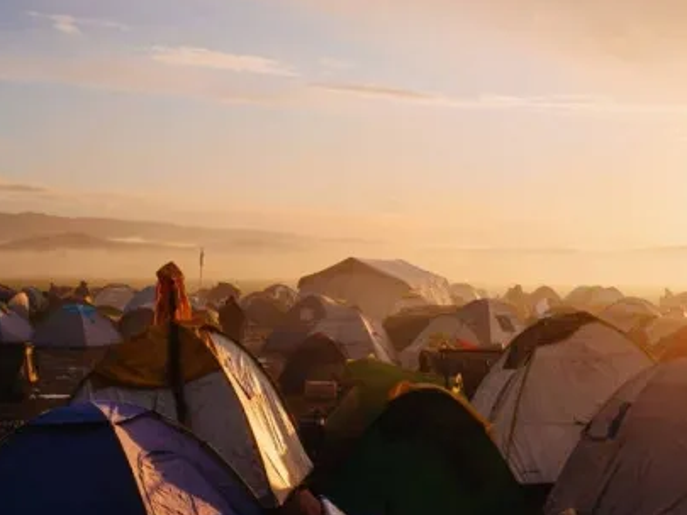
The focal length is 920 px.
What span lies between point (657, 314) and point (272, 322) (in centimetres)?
2119

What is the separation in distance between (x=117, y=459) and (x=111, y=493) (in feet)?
1.07

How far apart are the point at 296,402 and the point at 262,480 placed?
10459 millimetres

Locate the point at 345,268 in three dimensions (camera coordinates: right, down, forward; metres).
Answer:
(0.17, 0.71, 58.35)

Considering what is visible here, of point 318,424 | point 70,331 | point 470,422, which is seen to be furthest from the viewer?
point 70,331

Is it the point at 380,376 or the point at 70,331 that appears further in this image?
the point at 70,331

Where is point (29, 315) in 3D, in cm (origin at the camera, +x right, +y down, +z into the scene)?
(-1586, 300, 4899)

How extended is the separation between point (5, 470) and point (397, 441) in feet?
13.3

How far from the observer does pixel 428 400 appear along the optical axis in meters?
10.5

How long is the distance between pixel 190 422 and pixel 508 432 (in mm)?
4540

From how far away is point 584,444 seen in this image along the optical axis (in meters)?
10.9

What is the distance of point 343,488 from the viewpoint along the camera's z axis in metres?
10.5

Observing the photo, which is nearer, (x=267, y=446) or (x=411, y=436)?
(x=411, y=436)

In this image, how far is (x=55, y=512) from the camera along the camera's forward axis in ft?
28.4

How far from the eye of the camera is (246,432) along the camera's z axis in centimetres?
1242

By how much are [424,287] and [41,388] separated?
1384 inches

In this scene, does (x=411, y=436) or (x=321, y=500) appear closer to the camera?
(x=321, y=500)

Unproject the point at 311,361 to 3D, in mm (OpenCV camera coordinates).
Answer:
(-827, 2794, 24795)

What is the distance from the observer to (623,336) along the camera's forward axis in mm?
14064

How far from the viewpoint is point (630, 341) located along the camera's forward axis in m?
14.2

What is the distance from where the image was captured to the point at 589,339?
13.8 metres

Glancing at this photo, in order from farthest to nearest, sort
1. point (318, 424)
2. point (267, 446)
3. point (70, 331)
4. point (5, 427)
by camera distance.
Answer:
point (70, 331)
point (5, 427)
point (318, 424)
point (267, 446)

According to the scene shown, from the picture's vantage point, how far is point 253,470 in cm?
1231
